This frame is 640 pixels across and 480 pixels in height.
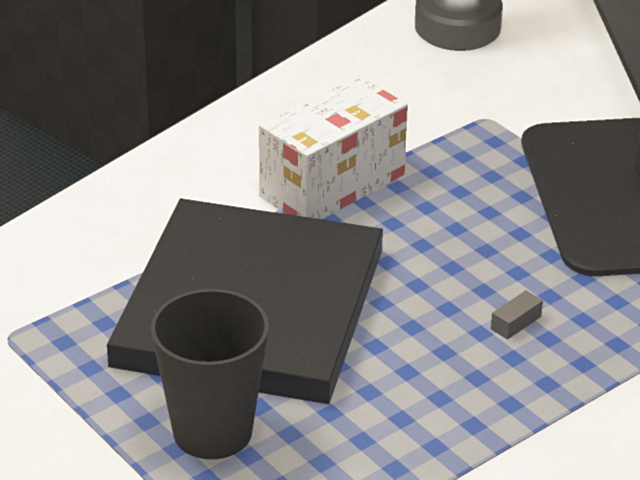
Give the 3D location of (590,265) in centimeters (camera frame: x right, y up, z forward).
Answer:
(22.5, -2.1, 160.6)

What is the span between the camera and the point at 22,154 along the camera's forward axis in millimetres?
3124

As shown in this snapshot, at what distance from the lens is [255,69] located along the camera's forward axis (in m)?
3.137

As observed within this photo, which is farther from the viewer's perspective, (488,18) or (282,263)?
(488,18)

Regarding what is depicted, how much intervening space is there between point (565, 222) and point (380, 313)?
0.197 m

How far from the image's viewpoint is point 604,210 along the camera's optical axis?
166.8cm

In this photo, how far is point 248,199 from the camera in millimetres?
1694

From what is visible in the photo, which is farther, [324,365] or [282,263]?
[282,263]

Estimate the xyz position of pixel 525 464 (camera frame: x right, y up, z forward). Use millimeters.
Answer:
(153, -167, 1434)

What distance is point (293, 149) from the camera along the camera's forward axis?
1622 millimetres

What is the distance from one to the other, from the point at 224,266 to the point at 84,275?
4.83 inches

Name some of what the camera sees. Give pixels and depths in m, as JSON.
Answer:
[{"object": "cup", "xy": [210, 389], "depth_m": 1.375}]

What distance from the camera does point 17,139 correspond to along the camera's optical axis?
3158 mm

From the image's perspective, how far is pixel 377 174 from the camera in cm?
169.3

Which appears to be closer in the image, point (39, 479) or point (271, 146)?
point (39, 479)

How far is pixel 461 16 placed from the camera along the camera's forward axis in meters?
1.879

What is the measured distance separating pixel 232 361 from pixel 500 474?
0.733ft

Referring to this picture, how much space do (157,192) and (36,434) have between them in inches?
12.57
